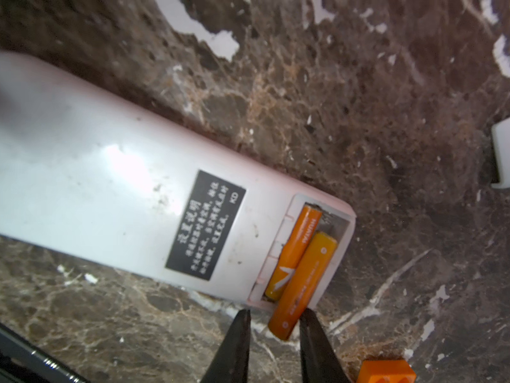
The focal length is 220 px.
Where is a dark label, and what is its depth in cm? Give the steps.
Position in the image: (215, 200)
Endpoints: (186, 274), (223, 179)
Size in the image = √((223 − 186)² + (274 − 179)²) = 102 px
Actual size ≈ 3.6 cm
Depth = focal length × actual size / size in the image = 220 × 3.6 / 102 = 7.8 cm
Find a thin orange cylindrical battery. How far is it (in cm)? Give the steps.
Position in the image: (300, 289)
Endpoints: (276, 336), (327, 235)
Size in the image = √((327 − 276)² + (336 − 235)²) = 113 px
Actual size ≈ 4.4 cm
Depth = focal length × actual size / size in the image = 220 × 4.4 / 113 = 8.6 cm
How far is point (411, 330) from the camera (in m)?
0.135
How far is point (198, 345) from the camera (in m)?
0.112
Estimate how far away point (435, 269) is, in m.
0.125
